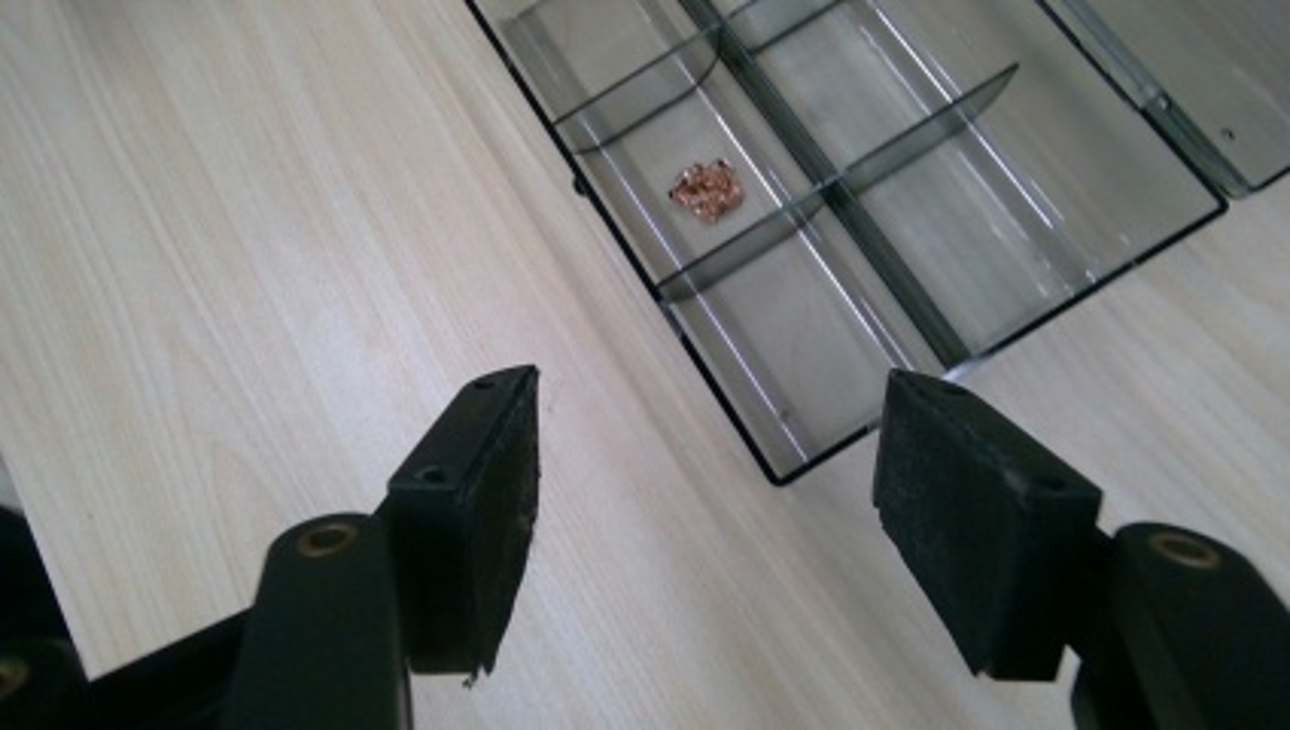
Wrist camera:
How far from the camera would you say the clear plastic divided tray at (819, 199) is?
7.7 in.

